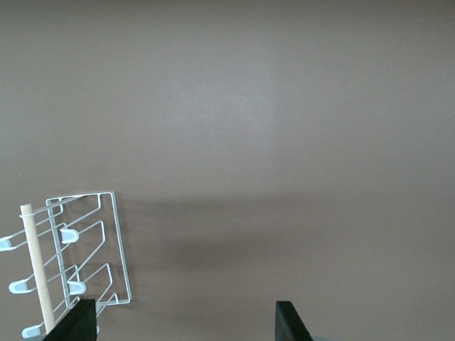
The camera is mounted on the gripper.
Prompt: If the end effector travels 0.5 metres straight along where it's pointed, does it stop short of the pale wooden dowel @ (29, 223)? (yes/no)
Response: No

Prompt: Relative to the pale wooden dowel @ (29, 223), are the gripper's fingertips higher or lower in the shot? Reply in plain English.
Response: In the shot, the gripper's fingertips appear lower than the pale wooden dowel @ (29, 223).

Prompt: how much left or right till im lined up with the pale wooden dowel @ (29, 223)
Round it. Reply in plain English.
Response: Relative to the jaws, the side-to-side position of the pale wooden dowel @ (29, 223) is 24 centimetres left.

